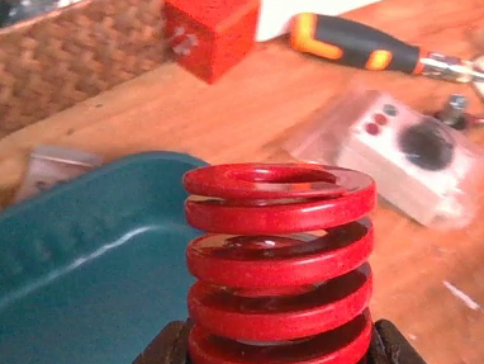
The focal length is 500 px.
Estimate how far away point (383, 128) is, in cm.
35.6
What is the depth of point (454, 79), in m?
0.453
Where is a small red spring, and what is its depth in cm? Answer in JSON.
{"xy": [278, 299], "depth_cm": 7.2}
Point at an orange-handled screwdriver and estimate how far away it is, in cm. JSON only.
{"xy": [337, 39], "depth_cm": 42.1}
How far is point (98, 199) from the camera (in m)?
0.280
